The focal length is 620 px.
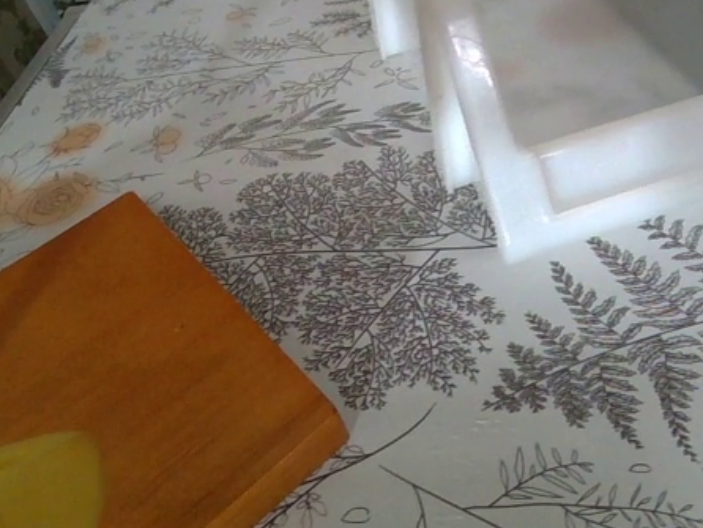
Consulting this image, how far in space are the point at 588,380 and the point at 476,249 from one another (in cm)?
5.6

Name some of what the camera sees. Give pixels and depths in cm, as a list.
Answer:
- orange block (90, 358): 18.1 cm

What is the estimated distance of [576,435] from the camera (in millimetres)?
158

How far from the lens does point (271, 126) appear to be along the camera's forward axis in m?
0.261

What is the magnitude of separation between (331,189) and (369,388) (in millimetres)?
84

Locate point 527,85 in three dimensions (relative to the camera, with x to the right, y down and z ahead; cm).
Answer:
(7.3, -7.4, 24.8)

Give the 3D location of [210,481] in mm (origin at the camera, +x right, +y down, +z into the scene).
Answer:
(-33, 52, 151)

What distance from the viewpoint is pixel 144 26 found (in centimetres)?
33.8

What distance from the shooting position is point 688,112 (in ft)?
0.525

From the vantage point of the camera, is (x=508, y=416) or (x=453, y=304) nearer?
(x=508, y=416)

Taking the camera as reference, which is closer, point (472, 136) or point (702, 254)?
point (472, 136)

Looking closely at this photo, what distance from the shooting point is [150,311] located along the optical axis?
18.7 cm

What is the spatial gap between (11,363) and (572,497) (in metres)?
0.159

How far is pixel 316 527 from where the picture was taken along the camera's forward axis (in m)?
0.157

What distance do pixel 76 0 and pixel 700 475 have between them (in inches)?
17.50

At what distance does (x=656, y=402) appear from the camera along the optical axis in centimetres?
15.9

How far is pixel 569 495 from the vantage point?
0.492ft

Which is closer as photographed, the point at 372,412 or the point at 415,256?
the point at 372,412
